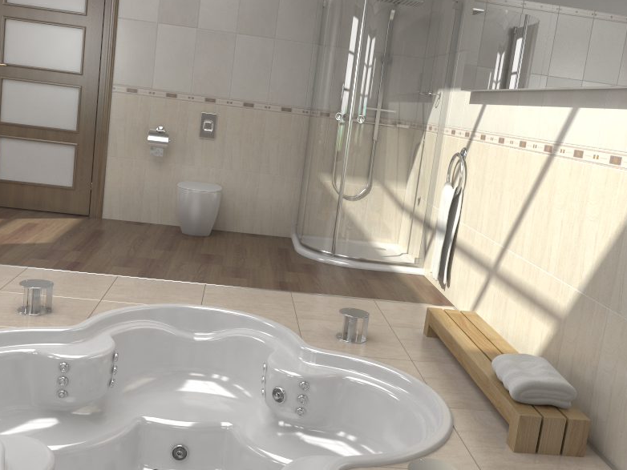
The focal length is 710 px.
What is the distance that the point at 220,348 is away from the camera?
3608 millimetres

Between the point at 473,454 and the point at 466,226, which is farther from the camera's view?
the point at 466,226

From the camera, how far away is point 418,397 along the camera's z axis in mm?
2945

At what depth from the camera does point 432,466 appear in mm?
2041

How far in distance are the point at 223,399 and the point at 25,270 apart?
1385mm

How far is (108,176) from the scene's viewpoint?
18.5 feet

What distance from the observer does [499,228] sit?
3.75 m

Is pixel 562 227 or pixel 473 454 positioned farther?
pixel 562 227

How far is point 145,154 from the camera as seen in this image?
5637mm

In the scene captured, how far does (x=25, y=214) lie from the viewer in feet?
17.9

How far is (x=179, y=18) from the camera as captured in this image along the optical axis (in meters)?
5.47

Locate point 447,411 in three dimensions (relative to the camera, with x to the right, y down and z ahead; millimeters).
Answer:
(510, 672, 2712)

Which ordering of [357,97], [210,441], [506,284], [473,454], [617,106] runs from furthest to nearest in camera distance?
1. [357,97]
2. [506,284]
3. [210,441]
4. [617,106]
5. [473,454]

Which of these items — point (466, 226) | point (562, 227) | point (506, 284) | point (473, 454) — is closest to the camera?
point (473, 454)

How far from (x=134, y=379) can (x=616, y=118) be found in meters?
2.46

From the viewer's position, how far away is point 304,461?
234 centimetres

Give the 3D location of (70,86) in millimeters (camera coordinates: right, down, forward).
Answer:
(-1885, -1150, 5495)

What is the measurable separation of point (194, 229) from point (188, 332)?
6.17ft

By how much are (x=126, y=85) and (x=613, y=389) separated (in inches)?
168

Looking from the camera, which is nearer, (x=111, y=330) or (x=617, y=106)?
(x=617, y=106)

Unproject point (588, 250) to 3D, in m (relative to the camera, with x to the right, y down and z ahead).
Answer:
(1.08, 0.06, 2.79)

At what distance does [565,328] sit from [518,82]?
1.26 m

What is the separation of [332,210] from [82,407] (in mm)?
2435
